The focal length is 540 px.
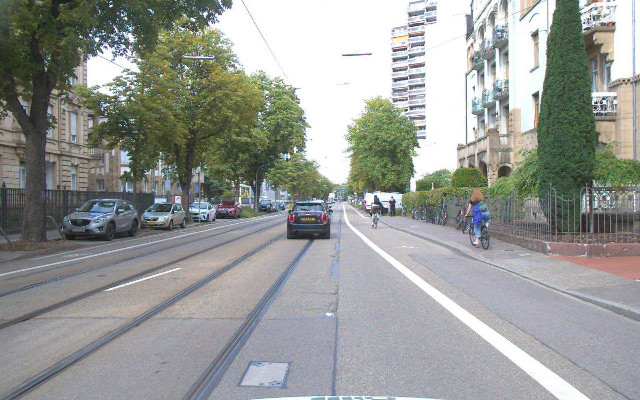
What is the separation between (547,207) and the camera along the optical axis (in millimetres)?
15614

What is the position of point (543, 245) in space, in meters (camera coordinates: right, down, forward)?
(5.85, 1.24, 14.43)

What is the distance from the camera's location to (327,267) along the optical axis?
1214 cm

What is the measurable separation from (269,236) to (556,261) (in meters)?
12.4

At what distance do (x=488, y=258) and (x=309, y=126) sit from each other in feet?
184

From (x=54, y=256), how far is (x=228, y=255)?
573cm

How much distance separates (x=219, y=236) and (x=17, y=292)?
1388cm

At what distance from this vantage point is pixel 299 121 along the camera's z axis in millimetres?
70250

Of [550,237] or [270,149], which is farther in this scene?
[270,149]

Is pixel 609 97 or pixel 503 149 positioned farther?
pixel 503 149

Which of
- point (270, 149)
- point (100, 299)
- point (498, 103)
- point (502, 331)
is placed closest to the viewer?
point (502, 331)

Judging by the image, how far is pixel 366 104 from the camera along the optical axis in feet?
254

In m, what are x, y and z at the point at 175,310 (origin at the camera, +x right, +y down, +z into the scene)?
(-2.08, 1.51, 7.48)

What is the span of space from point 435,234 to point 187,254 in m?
10.3

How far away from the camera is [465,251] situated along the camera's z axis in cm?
1566

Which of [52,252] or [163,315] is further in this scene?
[52,252]

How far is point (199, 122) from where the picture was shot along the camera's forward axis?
33361mm

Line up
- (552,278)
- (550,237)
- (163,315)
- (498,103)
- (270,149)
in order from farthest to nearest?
(270,149), (498,103), (550,237), (552,278), (163,315)

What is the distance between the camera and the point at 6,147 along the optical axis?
3292 cm

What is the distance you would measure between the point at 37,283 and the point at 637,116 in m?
21.2

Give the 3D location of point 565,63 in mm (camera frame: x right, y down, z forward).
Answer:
(6731, -3567, 15106)

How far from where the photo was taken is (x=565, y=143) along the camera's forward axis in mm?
14915

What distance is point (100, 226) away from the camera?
21.7 meters
